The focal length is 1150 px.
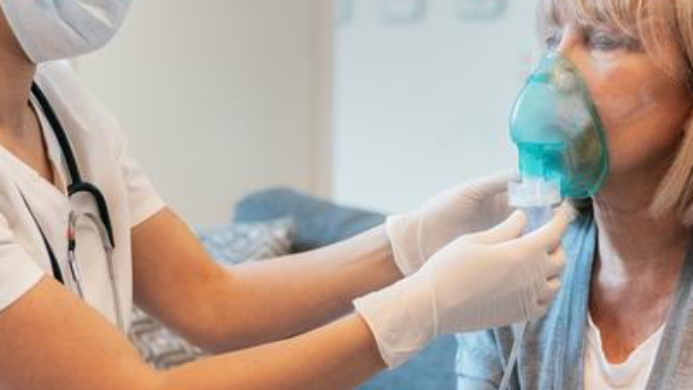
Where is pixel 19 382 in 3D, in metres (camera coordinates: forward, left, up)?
(1.05, 0.30, -0.17)

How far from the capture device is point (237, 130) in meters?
3.56

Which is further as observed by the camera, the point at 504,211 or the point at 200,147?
the point at 200,147

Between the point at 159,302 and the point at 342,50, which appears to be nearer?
the point at 159,302

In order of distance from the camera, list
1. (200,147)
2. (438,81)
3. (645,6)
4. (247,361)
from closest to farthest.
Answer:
(247,361) < (645,6) < (200,147) < (438,81)

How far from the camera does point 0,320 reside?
104 cm

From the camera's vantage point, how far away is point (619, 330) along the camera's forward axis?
55.1 inches

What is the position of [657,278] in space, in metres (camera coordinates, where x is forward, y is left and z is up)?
(1.40, -0.38, -0.10)

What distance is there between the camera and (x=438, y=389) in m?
2.27

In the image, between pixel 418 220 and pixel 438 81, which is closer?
pixel 418 220

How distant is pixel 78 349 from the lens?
3.47 ft

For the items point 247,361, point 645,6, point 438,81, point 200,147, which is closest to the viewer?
point 247,361

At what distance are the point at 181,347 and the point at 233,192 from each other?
1329 millimetres

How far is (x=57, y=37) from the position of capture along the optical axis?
1.27 m

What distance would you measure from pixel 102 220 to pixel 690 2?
73 centimetres

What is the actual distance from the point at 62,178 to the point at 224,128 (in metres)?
2.15

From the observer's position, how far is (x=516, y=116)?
4.29ft

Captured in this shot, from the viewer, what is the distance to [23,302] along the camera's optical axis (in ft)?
3.43

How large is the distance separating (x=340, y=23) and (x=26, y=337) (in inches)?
200

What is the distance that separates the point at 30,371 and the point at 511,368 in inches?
23.9

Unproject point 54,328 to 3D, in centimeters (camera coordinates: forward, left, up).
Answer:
(105, 27, -12)

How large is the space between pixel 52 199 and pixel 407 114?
4.61 meters

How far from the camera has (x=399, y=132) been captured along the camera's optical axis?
586 cm
